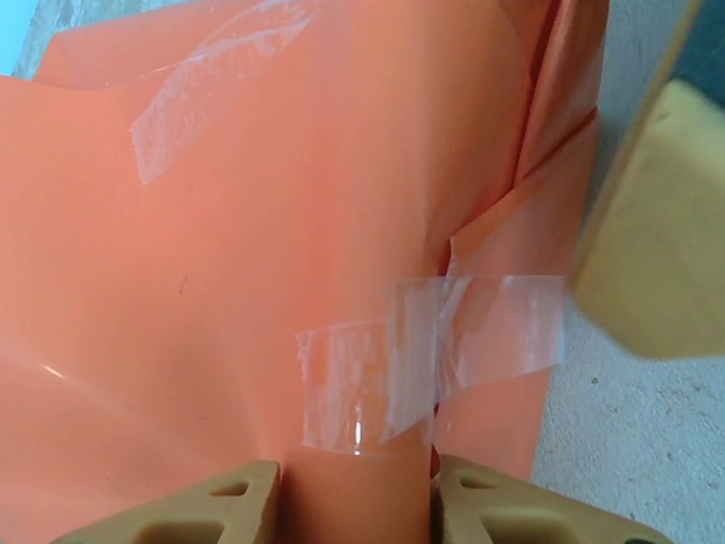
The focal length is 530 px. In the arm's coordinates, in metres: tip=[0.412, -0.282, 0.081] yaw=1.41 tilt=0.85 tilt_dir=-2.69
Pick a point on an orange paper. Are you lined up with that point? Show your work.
Orange paper: at (215, 174)
Where the gripper would land if it went straight down: (351, 481)
Offset right in the image ≈ -0.026 m
Offset up in the image ≈ 0.060 m
Image right, in the arm's axes = (cos(yaw), sin(yaw)) = (cos(1.41), sin(1.41)) = (0.160, 0.987)
Image up, in the arm's axes = (-sin(yaw), cos(yaw)) = (-0.987, 0.160)
Move = offset right × image right + offset up × image up = -0.026 × (0.160, 0.987) + 0.060 × (-0.987, 0.160) = (-0.063, -0.016) m
Goal = tip + move = (0.412, -0.282) + (-0.063, -0.016) = (0.349, -0.298) m
Length of the move = √((-0.063)² + (-0.016)²) = 0.065 m
Lined up (within 0.02 m)? 0.065 ≥ 0.02, so no
